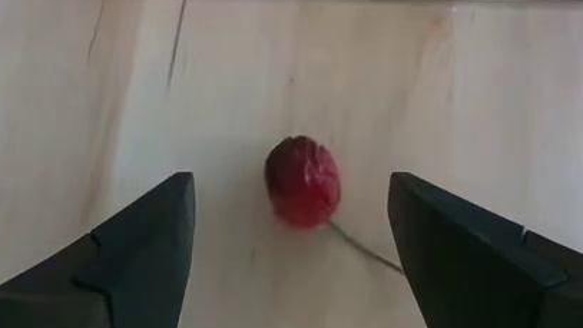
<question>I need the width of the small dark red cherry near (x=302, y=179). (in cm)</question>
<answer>1.8</answer>
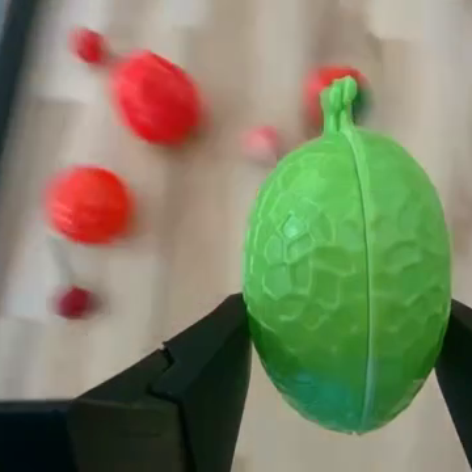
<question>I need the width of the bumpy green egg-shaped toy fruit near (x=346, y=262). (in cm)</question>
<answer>4.3</answer>
